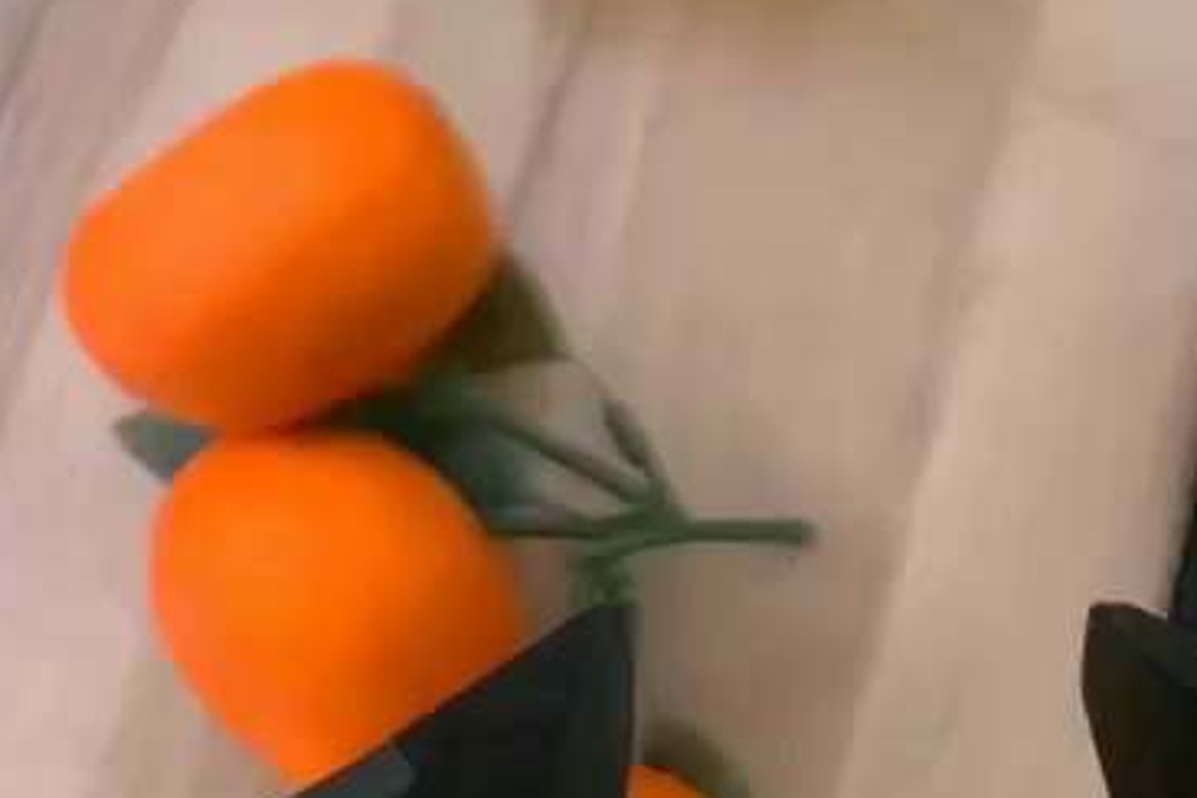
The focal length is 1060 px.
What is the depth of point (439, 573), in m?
0.107
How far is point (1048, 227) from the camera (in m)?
0.167
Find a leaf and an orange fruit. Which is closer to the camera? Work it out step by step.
Leaf: at (505, 335), depth ~ 14.7 cm
Orange fruit: at (286, 250), depth ~ 9.6 cm
Depths: 9.6 < 14.7
Answer: orange fruit
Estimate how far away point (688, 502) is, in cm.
14.9
